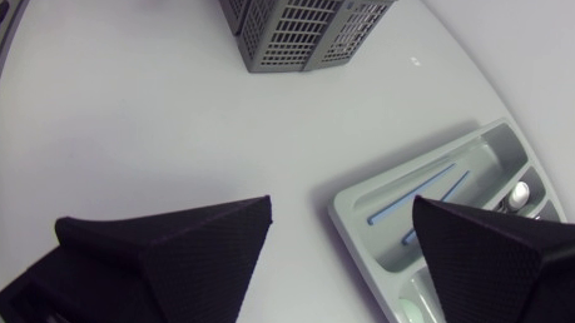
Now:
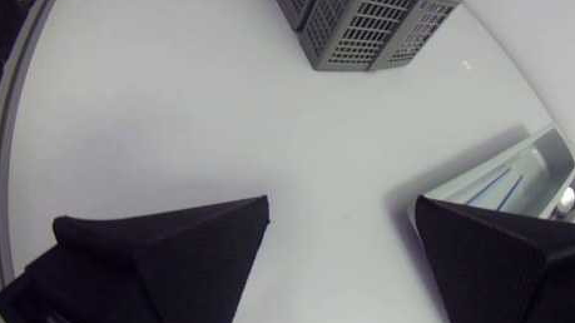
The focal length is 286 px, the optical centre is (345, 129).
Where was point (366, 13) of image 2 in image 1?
[291, 17]
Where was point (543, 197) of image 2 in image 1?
[489, 191]
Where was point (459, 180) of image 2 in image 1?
[388, 174]
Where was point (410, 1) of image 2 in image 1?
[335, 3]
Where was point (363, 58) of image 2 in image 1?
[296, 59]
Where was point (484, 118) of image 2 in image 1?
[428, 113]
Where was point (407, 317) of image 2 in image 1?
[333, 308]
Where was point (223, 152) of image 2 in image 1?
[161, 152]
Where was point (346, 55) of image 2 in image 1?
[278, 58]
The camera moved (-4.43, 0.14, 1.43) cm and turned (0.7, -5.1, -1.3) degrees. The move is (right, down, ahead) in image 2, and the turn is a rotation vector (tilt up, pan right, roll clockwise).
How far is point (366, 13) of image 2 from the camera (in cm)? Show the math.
Same point in image 1: (291, 17)
Lens distortion: too large to triangulate
Estimated depth ≈ 23.6 cm
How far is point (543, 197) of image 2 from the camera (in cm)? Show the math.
Same point in image 1: (489, 191)
Lens distortion: too large to triangulate
Estimated depth ≈ 30.5 cm
